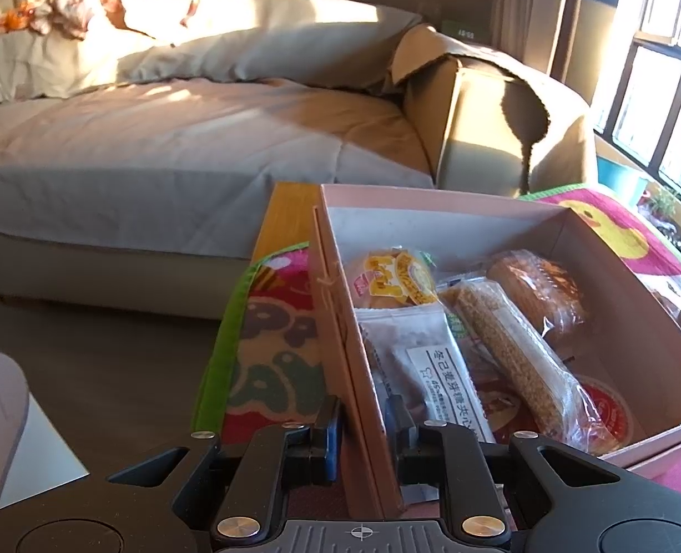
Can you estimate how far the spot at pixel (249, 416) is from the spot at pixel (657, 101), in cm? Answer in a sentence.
The distance separating the spot at pixel (657, 101) and the spot at pixel (249, 416) is roughly 331.7 cm.
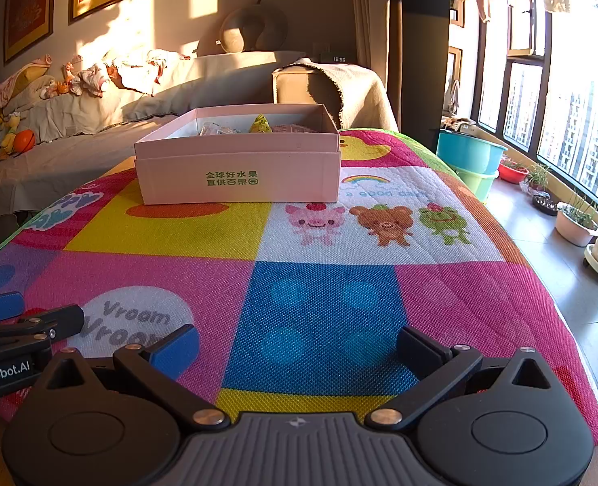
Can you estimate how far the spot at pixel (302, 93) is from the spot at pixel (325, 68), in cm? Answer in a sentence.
The distance separating the spot at pixel (325, 68) and the spot at pixel (302, 93) is roughly 8.1 cm.
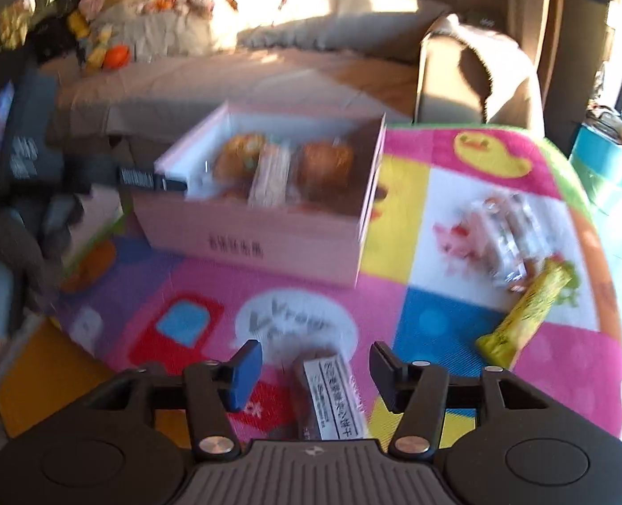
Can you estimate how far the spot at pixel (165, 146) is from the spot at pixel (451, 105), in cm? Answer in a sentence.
The distance separating the spot at pixel (451, 105) and the spot at pixel (165, 146) is roughly 92.4 cm.
